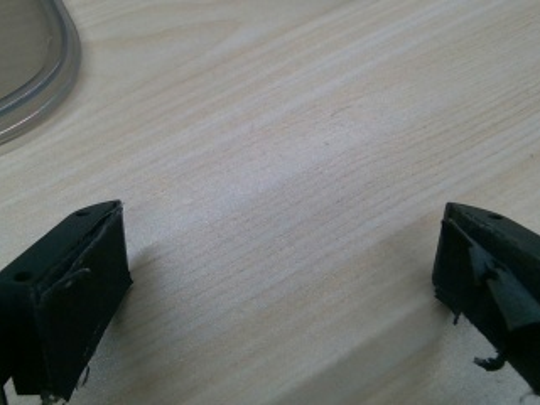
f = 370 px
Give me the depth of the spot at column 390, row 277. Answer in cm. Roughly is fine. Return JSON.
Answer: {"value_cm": 10}
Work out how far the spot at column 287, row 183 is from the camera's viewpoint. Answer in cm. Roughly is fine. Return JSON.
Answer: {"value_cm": 12}
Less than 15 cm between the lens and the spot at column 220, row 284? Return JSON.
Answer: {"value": true}
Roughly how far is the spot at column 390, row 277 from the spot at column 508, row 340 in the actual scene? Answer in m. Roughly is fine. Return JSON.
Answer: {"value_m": 0.04}
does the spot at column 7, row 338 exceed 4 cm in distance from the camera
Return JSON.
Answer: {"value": true}
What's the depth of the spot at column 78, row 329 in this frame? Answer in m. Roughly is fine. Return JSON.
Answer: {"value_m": 0.07}
